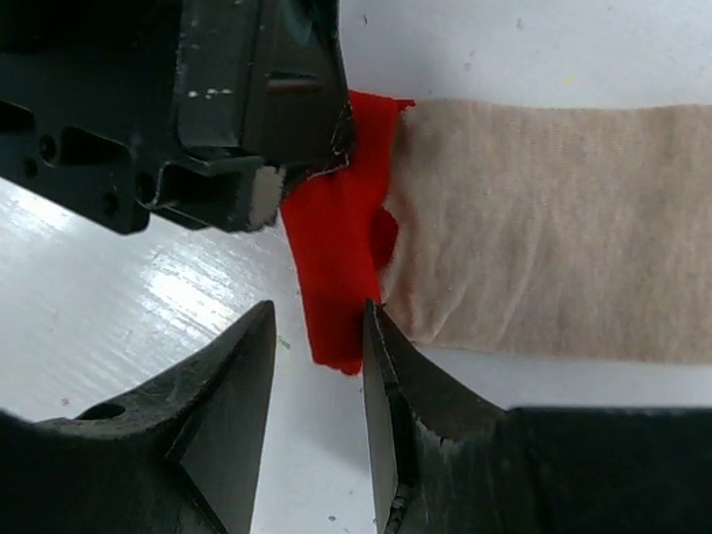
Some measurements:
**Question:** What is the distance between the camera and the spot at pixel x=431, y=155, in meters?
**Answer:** Roughly 0.167 m from the viewpoint.

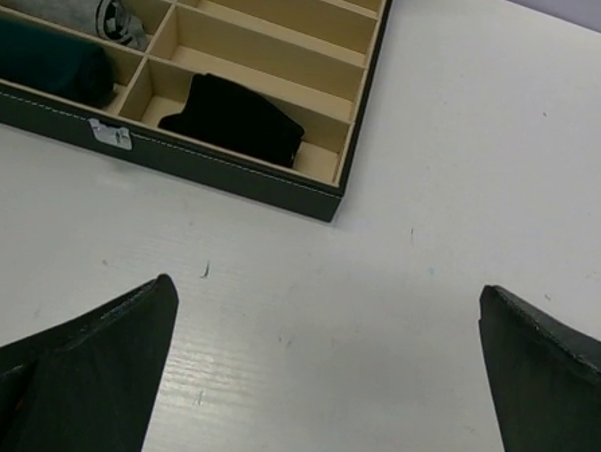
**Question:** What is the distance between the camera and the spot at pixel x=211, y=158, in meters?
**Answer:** Roughly 0.375 m from the viewpoint.

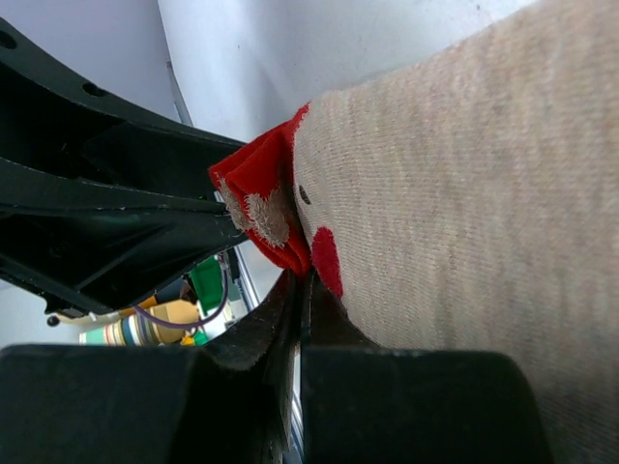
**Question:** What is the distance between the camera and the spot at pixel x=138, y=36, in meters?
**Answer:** Roughly 0.580 m from the viewpoint.

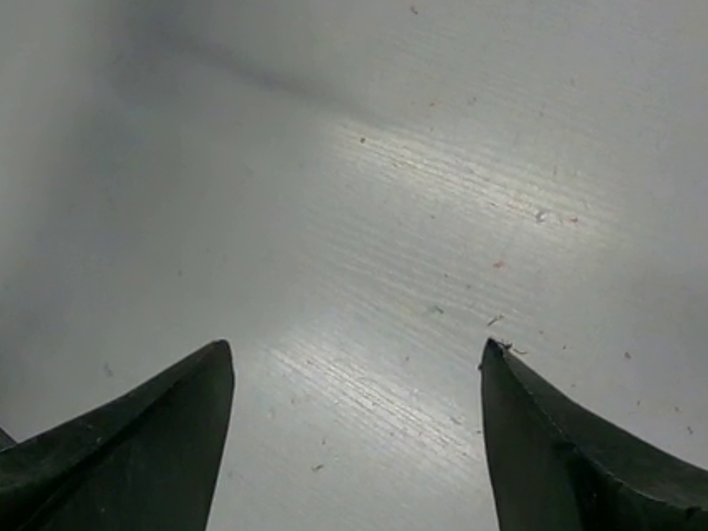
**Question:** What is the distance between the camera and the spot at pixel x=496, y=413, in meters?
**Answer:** Roughly 0.123 m from the viewpoint.

